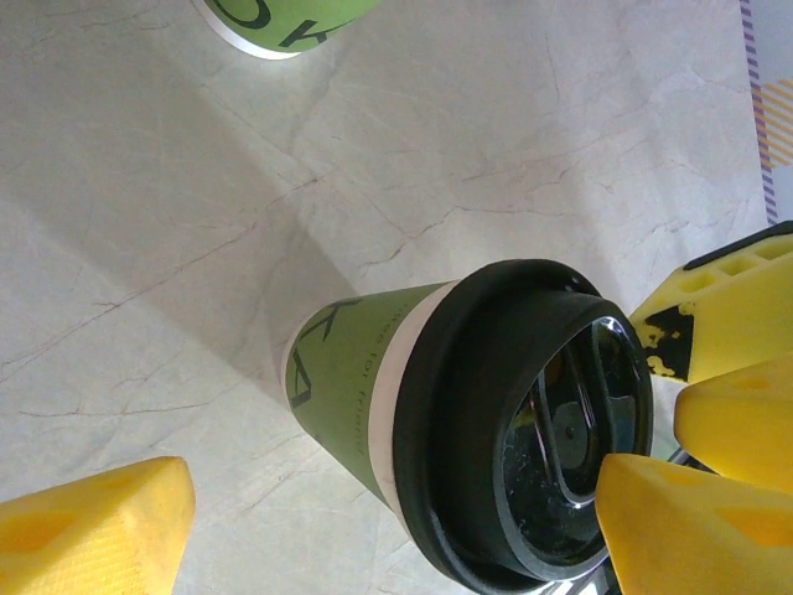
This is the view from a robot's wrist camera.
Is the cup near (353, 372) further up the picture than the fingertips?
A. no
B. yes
B
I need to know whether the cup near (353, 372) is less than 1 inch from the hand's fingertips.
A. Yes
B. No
B
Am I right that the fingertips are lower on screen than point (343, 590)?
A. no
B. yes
A
